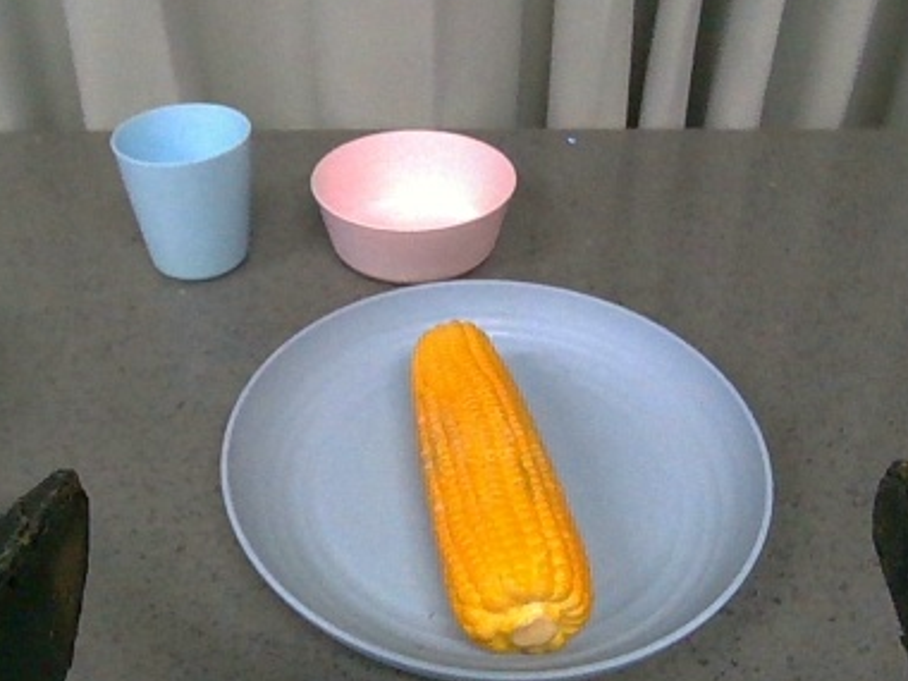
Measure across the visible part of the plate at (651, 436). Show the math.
Actual size ≈ 21.4 cm
Edge pixels: (220, 469), (769, 497)
Size in pixels = √((769 − 220)² + (497 − 469)²) = 550 px
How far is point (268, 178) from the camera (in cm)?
64.6
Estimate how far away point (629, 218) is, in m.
0.60
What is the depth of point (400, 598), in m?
0.36
